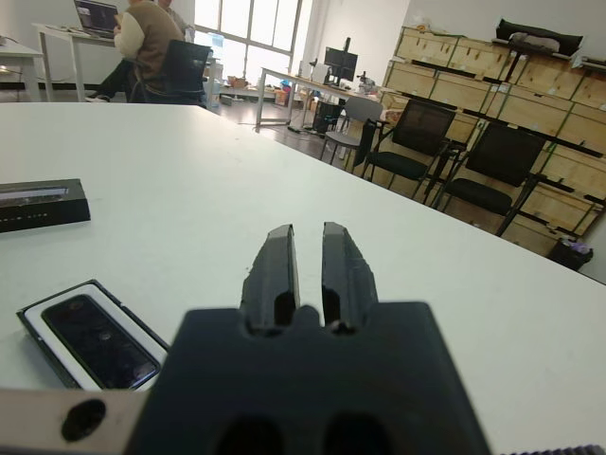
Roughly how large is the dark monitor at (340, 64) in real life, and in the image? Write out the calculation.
True size ≈ 45.7 cm
Edges: (325, 61), (355, 67)
Size in pixels = √((355 − 325)² + (67 − 61)²) = 31 px
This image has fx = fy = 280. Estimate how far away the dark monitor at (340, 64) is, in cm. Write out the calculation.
Distance = focal length × true size ÷ size in pixels = 280 × 45.7 ÷ 31 = 412.8 cm
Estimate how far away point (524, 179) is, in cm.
224.4
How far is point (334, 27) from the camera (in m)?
4.386
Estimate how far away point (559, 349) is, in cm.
30.1
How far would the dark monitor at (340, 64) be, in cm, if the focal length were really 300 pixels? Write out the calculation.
Distance = focal length × true size ÷ size in pixels = 300 × 45.7 ÷ 31 = 442.3 cm
